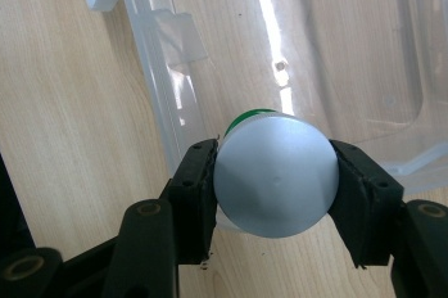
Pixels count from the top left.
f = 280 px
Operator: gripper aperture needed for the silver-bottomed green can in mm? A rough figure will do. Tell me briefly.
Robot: Roughly 39 mm.
